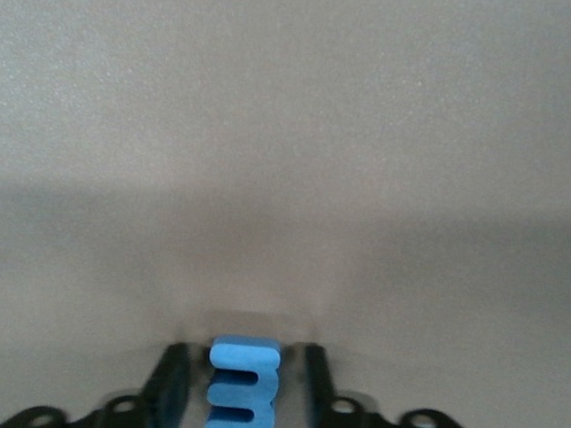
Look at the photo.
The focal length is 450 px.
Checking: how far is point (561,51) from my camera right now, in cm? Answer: 14.4 cm.
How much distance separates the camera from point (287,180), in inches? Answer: 5.7 in.
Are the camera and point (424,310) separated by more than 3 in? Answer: Yep.
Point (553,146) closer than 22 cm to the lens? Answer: Yep.
